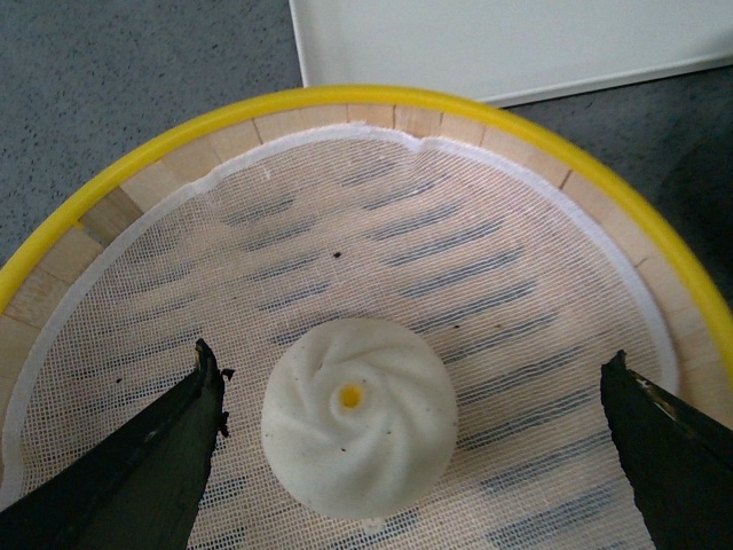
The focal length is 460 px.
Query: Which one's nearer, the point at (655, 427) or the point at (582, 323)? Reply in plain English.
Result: The point at (655, 427) is in front.
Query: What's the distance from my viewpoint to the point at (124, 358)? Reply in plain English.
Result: Its depth is about 161 millimeters.
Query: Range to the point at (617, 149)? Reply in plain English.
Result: 222 millimeters, roughly.
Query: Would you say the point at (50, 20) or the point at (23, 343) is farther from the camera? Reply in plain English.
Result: The point at (50, 20) is farther.
